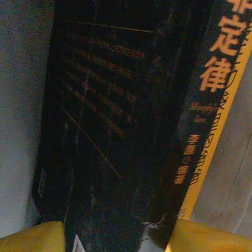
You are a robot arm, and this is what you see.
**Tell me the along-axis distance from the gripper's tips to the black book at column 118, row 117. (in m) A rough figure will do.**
About 0.02 m, forward only.

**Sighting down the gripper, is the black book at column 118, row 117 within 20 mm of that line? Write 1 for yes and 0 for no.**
0

